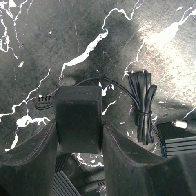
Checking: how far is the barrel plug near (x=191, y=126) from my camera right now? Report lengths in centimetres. 13.0 cm
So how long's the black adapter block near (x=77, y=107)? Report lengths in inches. 2.0 in
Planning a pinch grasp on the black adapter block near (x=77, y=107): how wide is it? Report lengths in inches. 1.3 in
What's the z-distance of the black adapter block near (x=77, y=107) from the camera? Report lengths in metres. 0.122 m
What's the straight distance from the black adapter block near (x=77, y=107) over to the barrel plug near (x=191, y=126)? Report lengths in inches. 3.4 in
